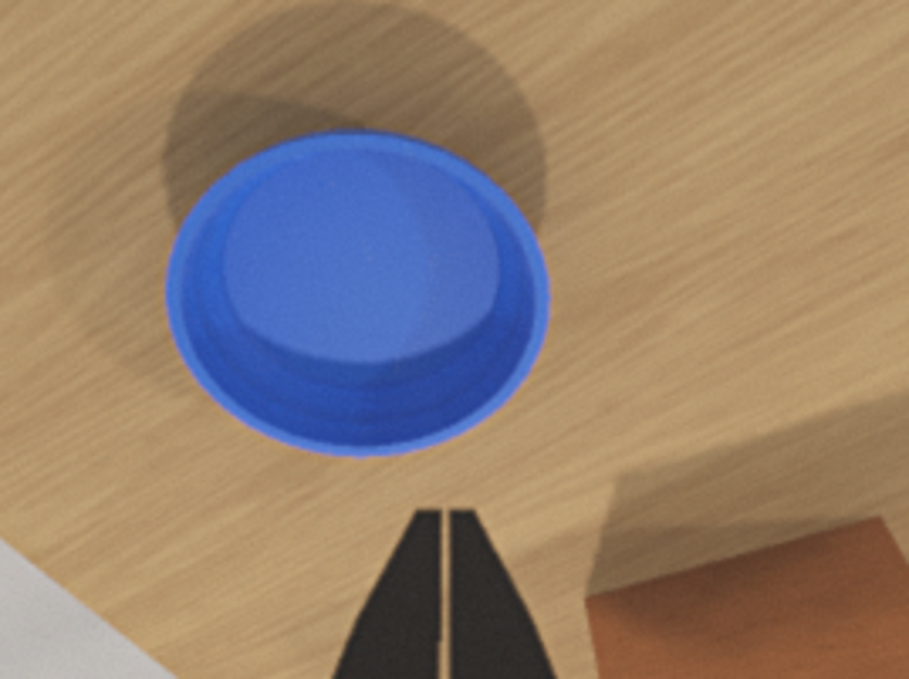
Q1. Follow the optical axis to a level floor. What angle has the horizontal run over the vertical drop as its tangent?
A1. around 35 degrees

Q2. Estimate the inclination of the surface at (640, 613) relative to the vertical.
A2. around 0 degrees

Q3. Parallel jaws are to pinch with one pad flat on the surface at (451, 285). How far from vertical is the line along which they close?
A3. around 0 degrees

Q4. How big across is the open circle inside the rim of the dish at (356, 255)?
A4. around 0.09 m

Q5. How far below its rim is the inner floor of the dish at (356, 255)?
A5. around 0.02 m

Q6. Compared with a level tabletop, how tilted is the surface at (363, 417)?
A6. around 66 degrees

